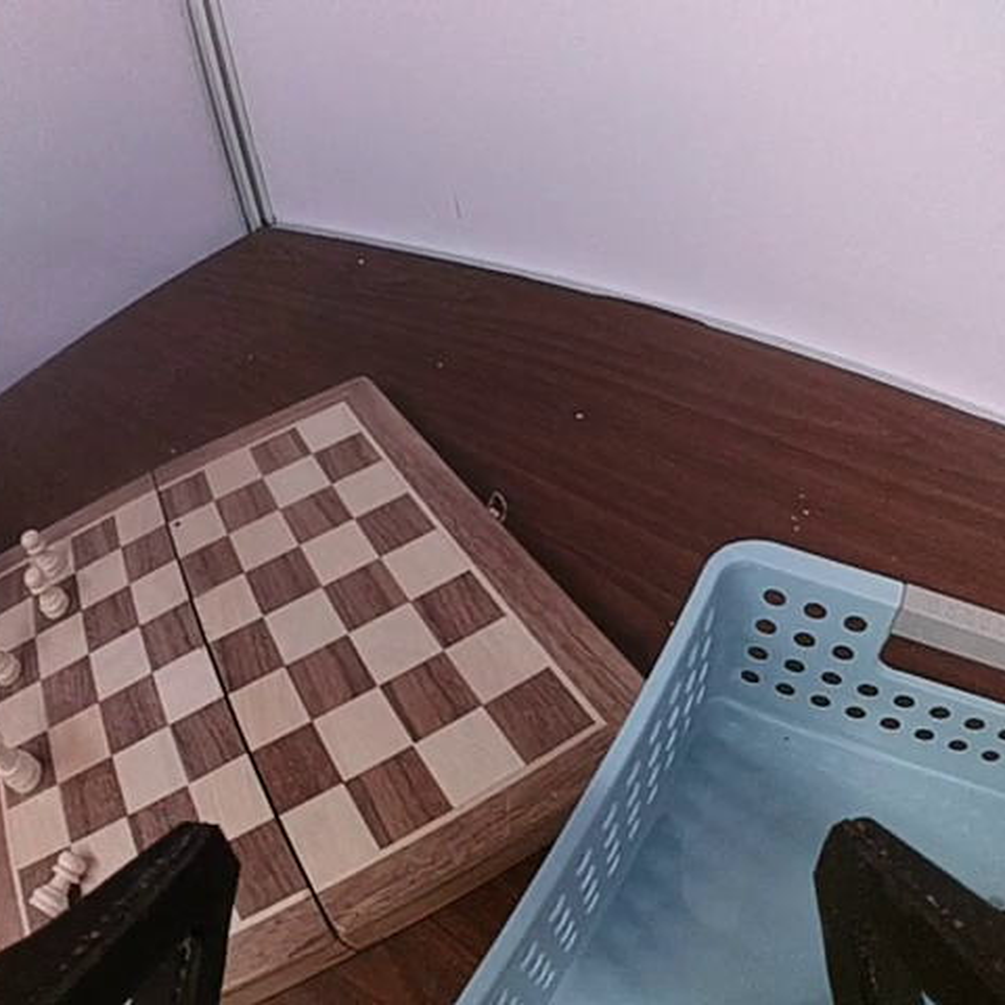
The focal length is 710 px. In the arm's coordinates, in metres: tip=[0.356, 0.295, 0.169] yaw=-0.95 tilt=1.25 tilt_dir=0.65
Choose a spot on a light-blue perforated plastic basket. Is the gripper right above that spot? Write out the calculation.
Light-blue perforated plastic basket: pixel (773, 731)
Going straight down, the gripper lands at: (576, 1003)
Offset right in the picture ≈ 0.083 m
Offset up in the picture ≈ 0.098 m
Picture right, in the arm's axes = (cos(yaw), sin(yaw)) = (cos(-0.95), sin(-0.95)) = (0.582, -0.813)
Picture up, in the arm's axes = (-sin(yaw), cos(yaw)) = (0.813, 0.582)
Move = offset right × picture right + offset up × picture up = 0.083 × (0.582, -0.813) + 0.098 × (0.813, 0.582) = (0.128, -0.010) m
New position = tip + move = (0.356, 0.295) + (0.128, -0.010) = (0.484, 0.285) m
Distance to move = √(0.128² + (-0.010)²) = 0.128 m
Lined up (within 0.02 m)? 0.128 ≥ 0.02, so no
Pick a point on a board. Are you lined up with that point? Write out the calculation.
Board: pixel (304, 654)
Going straight down, the gripper lands at: (576, 1003)
Offset right in the picture ≈ -0.105 m
Offset up in the picture ≈ 0.134 m
Picture right, in the arm's axes = (cos(yaw), sin(yaw)) = (cos(-0.95), sin(-0.95)) = (0.582, -0.813)
Picture up, in the arm's axes = (-sin(yaw), cos(yaw)) = (0.813, 0.582)
Move = offset right × picture right + offset up × picture up = -0.105 × (0.582, -0.813) + 0.134 × (0.813, 0.582) = (0.048, 0.163) m
New position = tip + move = (0.356, 0.295) + (0.048, 0.163) = (0.404, 0.458) m
Distance to move = √(0.048² + 0.163²) = 0.170 m
Lined up (within 0.02 m)? 0.170 ≥ 0.02, so no
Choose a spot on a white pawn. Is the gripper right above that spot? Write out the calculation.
White pawn: pixel (1, 664)
Going straight down, the gripper lands at: (576, 1003)
Offset right in the picture ≈ -0.263 m
Offset up in the picture ≈ 0.117 m
Picture right, in the arm's axes = (cos(yaw), sin(yaw)) = (cos(-0.95), sin(-0.95)) = (0.582, -0.813)
Picture up, in the arm's axes = (-sin(yaw), cos(yaw)) = (0.813, 0.582)
Move = offset right × picture right + offset up × picture up = -0.263 × (0.582, -0.813) + 0.117 × (0.813, 0.582) = (-0.058, 0.282) m
New position = tip + move = (0.356, 0.295) + (-0.058, 0.282) = (0.298, 0.577) m
Distance to move = √((-0.058)² + 0.282²) = 0.288 m
Lined up (within 0.02 m)? 0.288 ≥ 0.02, so no
